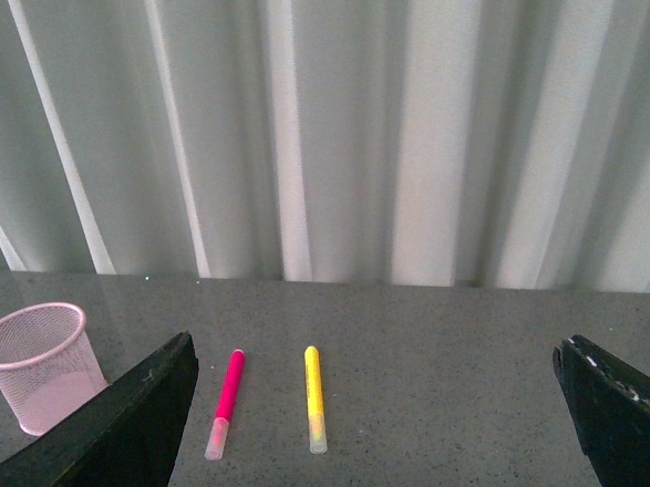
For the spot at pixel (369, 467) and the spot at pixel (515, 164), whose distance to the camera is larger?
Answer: The spot at pixel (515, 164) lies farther out.
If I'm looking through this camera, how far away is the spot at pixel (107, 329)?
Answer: 0.571 meters from the camera.
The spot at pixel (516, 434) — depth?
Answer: About 0.411 meters.
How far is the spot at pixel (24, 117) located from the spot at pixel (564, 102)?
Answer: Around 0.698 meters, point to point.
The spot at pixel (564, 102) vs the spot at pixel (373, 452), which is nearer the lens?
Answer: The spot at pixel (373, 452), it seems.
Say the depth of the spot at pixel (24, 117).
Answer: It's about 0.608 meters away.
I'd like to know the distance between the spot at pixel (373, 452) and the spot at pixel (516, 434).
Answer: That's roughly 0.138 meters.
